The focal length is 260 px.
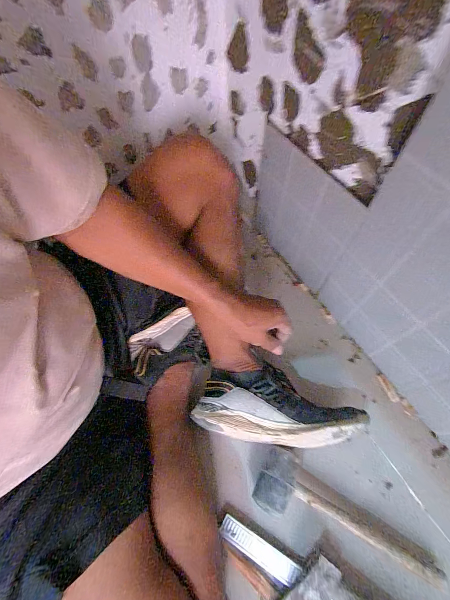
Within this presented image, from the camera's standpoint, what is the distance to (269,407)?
1.361ft

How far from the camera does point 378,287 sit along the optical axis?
1.397 feet

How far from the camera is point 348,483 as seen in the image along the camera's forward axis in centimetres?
42.7

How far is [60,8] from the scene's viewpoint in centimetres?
38.7

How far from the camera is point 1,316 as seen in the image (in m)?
0.223

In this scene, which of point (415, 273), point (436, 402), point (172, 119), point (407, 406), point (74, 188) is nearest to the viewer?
point (74, 188)

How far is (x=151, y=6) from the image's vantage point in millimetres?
428

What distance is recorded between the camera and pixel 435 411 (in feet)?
1.436

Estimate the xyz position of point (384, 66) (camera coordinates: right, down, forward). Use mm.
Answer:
(177, -254, 306)

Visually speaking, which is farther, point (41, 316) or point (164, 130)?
point (164, 130)

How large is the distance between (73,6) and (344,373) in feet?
2.374

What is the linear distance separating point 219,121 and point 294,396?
0.587 meters

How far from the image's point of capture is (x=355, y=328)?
20.68 inches

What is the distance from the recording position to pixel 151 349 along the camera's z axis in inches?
18.53

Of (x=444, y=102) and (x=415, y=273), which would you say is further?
(x=415, y=273)

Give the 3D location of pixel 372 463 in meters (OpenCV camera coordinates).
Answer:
(0.261, 0.294, 0.442)

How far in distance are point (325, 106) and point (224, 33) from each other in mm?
246

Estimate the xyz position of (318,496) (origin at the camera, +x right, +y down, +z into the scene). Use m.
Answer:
(0.151, 0.321, 0.401)

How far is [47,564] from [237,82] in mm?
784

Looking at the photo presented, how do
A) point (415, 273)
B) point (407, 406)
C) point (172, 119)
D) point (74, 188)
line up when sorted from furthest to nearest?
point (172, 119)
point (407, 406)
point (415, 273)
point (74, 188)

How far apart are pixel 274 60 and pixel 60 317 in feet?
1.606

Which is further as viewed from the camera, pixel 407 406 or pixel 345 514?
pixel 407 406

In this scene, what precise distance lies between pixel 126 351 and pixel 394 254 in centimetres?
44.8
